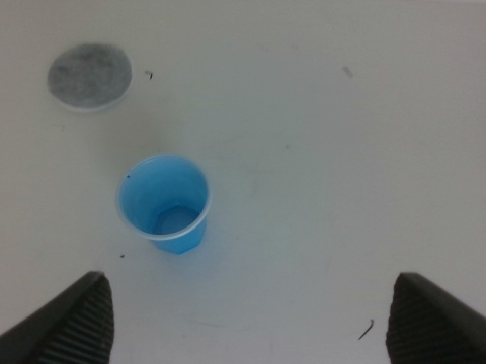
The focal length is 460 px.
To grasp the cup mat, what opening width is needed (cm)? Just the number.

8.3

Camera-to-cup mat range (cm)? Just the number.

46.4

